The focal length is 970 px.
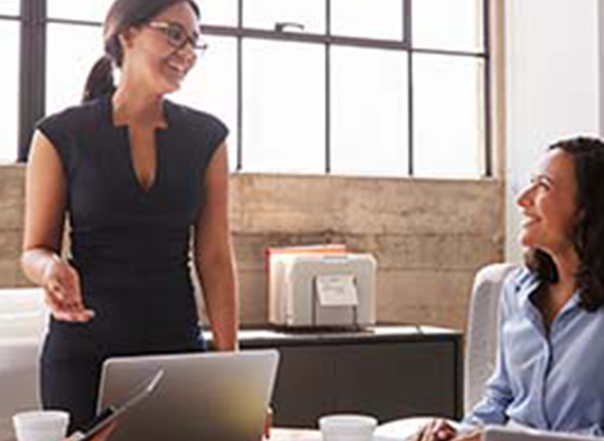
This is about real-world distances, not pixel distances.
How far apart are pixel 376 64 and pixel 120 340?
277 centimetres

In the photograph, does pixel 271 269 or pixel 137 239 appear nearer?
pixel 137 239

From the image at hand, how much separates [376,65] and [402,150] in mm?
402

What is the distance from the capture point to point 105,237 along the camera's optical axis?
1.95m

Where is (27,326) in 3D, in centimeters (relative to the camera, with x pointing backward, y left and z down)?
(-238, 68, 26)

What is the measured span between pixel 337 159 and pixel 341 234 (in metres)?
0.37

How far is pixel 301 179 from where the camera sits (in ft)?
13.3

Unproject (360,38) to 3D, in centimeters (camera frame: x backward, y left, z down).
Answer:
(-436, -26, -82)

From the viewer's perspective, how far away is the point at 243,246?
3.96 m

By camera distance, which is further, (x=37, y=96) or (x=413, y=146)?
(x=413, y=146)

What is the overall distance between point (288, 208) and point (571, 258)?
2.26 m

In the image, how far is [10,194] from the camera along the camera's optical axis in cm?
362

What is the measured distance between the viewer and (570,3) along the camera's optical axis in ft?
13.5

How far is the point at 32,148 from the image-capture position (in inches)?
80.3

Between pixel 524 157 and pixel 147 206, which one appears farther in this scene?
pixel 524 157

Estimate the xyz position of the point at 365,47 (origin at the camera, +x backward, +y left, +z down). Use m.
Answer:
(-4.38, -0.29, -0.78)

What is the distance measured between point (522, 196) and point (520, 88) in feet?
8.78

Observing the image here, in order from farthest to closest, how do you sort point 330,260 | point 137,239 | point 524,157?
point 524,157
point 330,260
point 137,239

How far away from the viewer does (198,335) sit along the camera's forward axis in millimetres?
2028

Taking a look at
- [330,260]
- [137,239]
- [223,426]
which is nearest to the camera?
[223,426]

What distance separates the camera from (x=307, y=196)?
4.07 m

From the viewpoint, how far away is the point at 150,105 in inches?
81.7

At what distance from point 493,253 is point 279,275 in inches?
46.1
